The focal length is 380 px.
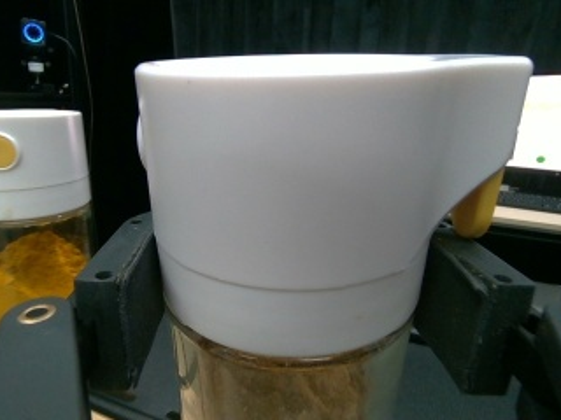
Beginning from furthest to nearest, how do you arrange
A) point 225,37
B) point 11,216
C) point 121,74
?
point 225,37
point 121,74
point 11,216

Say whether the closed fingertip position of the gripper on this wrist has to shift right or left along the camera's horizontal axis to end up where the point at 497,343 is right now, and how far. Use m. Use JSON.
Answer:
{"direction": "right", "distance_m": 0.040}

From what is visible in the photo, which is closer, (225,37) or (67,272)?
(67,272)

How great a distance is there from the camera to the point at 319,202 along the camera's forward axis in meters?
0.059

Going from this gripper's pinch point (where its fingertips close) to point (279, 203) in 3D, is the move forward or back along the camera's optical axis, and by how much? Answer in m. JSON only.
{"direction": "back", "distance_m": 0.054}

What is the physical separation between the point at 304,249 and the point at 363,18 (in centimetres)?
182.6

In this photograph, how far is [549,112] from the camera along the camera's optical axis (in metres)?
1.352

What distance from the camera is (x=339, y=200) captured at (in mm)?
59

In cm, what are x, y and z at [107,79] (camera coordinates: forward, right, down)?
(127.8, -60.2, -45.6)

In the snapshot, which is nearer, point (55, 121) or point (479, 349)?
point (479, 349)

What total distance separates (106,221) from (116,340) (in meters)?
1.517

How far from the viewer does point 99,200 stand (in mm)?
1409

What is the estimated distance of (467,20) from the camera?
1.492 meters

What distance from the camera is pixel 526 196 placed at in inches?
52.65

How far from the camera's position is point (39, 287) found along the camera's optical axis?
6.70 inches

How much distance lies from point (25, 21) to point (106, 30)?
9.49 inches

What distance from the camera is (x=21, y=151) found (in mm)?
151

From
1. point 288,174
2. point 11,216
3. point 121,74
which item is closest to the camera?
point 288,174

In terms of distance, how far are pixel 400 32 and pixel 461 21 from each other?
0.222 metres

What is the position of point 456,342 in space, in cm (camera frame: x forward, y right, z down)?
(7.9, 3.5, 2.7)

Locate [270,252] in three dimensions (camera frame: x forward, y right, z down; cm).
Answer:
(6.2, -0.2, 0.7)

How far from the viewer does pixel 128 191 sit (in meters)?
1.408

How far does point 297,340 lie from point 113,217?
1516 mm

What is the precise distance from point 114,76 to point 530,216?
141.0cm

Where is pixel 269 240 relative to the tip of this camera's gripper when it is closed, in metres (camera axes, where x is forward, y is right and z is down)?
(-0.051, -0.002, -0.004)

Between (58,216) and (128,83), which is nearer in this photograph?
(58,216)

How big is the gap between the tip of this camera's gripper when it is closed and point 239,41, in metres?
2.048
